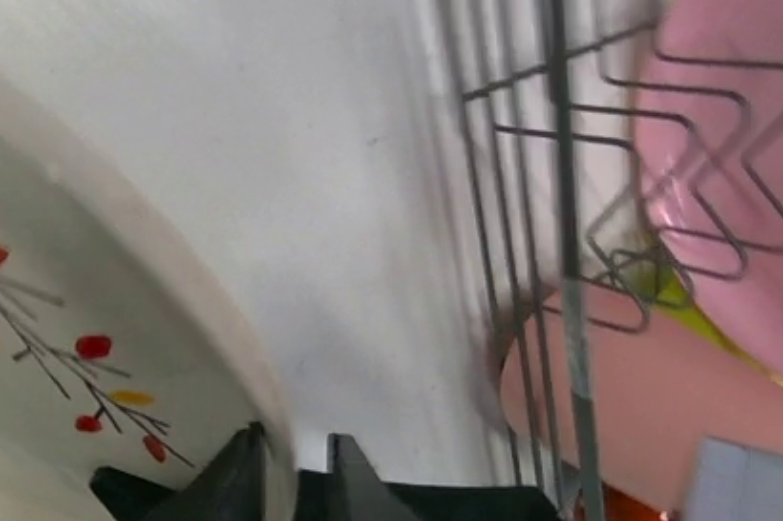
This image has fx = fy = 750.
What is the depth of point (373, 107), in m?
0.307
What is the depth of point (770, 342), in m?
0.337
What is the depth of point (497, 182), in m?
0.347
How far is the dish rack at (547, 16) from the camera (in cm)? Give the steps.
Physical size ≈ 12.5 cm
Edge pixels: (474, 219), (771, 188)
Size in the image = √((771 - 474)² + (219 - 188)²) = 299 px
Distance from the camera = focal length × physical size / size in the image = 750 × 12.5 / 299 = 31.4 cm
